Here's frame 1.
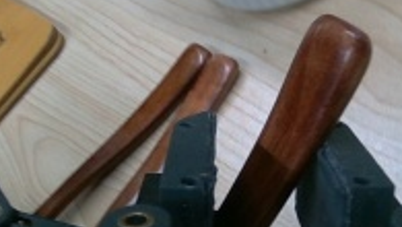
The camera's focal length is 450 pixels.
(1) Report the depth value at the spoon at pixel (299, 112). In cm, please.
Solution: Looking through the camera, the spoon at pixel (299, 112) is about 8.2 cm away.
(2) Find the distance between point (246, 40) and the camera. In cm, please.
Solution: As far as I can tell, point (246, 40) is 19.8 cm from the camera.
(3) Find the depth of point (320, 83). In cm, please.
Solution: The depth of point (320, 83) is 7.9 cm.
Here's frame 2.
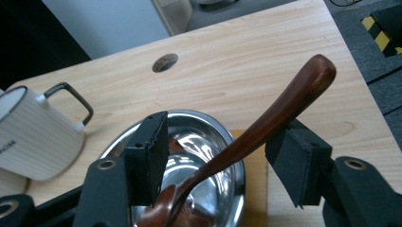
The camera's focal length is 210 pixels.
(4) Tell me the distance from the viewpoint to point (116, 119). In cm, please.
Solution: Point (116, 119) lies at roughly 29.8 cm from the camera.
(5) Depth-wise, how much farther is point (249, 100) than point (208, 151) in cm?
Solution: Point (249, 100) sits deeper in the scene than point (208, 151), by 5.2 cm.
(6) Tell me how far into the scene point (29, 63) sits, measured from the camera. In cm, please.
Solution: Looking through the camera, point (29, 63) is about 135.1 cm away.
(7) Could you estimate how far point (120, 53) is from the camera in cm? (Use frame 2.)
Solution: The camera's distance to point (120, 53) comes out to 44.7 cm.
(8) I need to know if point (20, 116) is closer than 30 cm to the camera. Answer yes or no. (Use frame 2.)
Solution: Yes.
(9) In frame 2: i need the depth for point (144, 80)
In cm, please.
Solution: Relative to the camera, point (144, 80) sits at a depth of 33.8 cm.
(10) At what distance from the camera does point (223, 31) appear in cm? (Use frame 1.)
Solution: The scene depth at point (223, 31) is 20.8 cm.
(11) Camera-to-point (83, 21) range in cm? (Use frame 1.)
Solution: The scene depth at point (83, 21) is 27.7 cm.
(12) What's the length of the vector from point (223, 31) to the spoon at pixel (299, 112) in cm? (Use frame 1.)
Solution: Straight-line distance, point (223, 31) to the spoon at pixel (299, 112): 13.2 cm.
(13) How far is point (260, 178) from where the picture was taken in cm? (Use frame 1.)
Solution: The estimated depth of point (260, 178) from the camera is 8.7 cm.
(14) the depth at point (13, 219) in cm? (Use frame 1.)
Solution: The distance between the lens and point (13, 219) is 14.6 cm.
